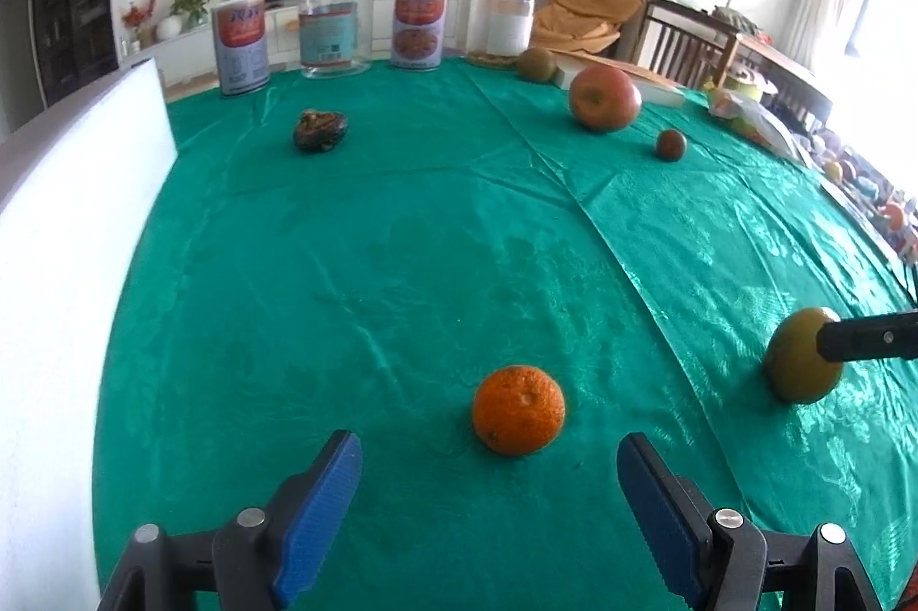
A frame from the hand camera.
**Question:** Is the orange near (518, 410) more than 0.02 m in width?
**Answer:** yes

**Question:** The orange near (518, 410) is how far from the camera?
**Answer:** ~127 mm

